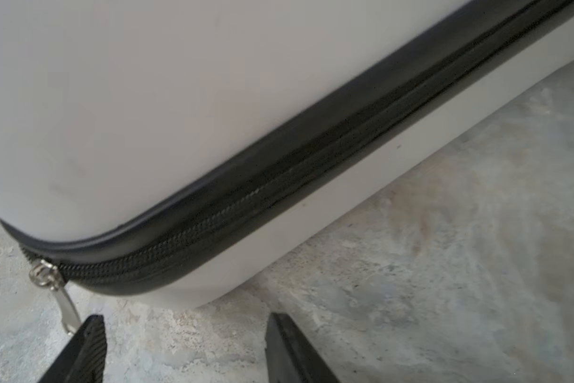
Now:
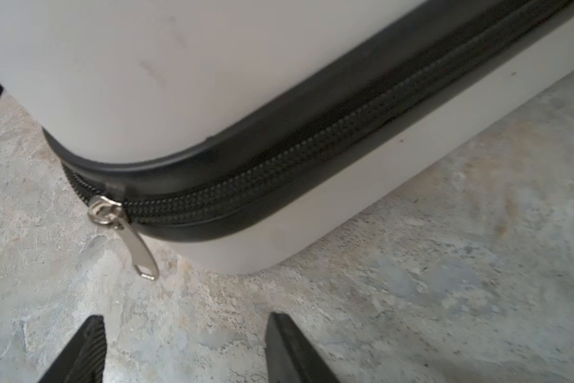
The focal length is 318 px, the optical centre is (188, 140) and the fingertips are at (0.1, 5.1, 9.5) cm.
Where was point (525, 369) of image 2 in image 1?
[431, 370]
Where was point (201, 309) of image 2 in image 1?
[165, 331]
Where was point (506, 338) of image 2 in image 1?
[418, 344]
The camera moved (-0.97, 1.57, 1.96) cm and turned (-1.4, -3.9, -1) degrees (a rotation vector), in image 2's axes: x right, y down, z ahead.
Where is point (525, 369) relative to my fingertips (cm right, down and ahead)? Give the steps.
Same point in image 1: (431, 370)
Lens distortion: small
With the camera's turn undone = (431, 370) rotated by (1.4, 3.9, 1) degrees = (458, 375)
Shift in x = 458 − 525 = -67 px
Pixels from centre = 458 − 188 = 270 px
Depth = (focal length × move right − pixels from centre × move ahead) / shift = (318 × (-0.97) − 270 × 1.96) / (-67) = (-308.46 − 529.2) / (-67) = -837.66 / (-67) = 12.5 cm
Right of the camera ≈ 13.3 cm
Down from the camera ≈ 8.4 cm
From the fingertips = (right, down, depth) − fingertips = (13.3, 8.4, 12.5) − (0.1, 5.1, 9.5) = (13.2, 3.3, 3.0) cm
Between the fingers? no
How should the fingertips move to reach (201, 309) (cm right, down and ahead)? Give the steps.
Same point in image 1: (165, 331)
Lens distortion: small
With the camera's turn undone = (165, 331) rotated by (1.4, 3.9, 1) degrees = (184, 320)
Shift in x = 184 − 201 = -17 px
Pixels from centre = 184 − 188 = -4 px
Depth = (focal length × move right − pixels from centre × move ahead) / shift = (318 × (-0.97) − (-4) × 1.96) / (-17) = (-308.46 − (-7.84)) / (-17) = -300.62 / (-17) = 17.7 cm
Right of the camera ≈ 0.7 cm
Down from the camera ≈ 8.7 cm
From the fingertips = (right, down, depth) − fingertips = (0.7, 8.7, 17.7) − (0.1, 5.1, 9.5) = (0.6, 3.6, 8.2) cm
Between the fingers? no
